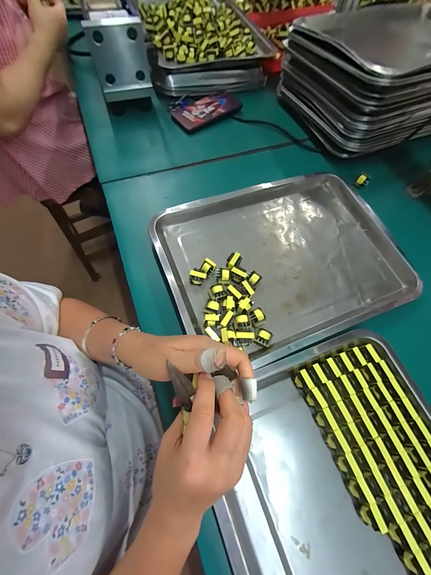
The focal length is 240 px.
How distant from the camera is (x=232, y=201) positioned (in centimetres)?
42.8

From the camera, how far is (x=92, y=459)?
0.25 m

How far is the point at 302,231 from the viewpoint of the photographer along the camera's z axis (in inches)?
17.12

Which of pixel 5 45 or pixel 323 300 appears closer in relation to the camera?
pixel 323 300

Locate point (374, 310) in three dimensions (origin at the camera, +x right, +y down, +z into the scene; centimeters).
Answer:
(23.5, 3.4, 34.6)

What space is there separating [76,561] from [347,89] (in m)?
0.73

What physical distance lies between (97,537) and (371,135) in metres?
0.70

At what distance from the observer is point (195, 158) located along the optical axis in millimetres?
496

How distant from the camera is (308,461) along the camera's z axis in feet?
0.90

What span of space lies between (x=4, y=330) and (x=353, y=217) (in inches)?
21.31

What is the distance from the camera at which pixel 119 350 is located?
0.26 m

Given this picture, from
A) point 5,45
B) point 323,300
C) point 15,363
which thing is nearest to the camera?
point 15,363

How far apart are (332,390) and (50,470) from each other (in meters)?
0.31

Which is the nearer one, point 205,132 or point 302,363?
point 302,363

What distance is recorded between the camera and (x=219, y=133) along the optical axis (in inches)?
20.99

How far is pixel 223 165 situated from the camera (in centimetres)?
50.4

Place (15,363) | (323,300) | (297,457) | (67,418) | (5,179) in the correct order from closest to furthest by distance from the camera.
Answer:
(15,363)
(67,418)
(297,457)
(323,300)
(5,179)

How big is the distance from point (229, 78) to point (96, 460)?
810 millimetres

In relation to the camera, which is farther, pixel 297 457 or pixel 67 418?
pixel 297 457

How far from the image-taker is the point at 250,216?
435 mm

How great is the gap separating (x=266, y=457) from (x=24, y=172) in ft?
2.87

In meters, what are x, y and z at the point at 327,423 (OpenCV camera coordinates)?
(0.134, 0.165, 0.279)

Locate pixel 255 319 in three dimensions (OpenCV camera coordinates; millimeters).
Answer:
(57, 46, 333)
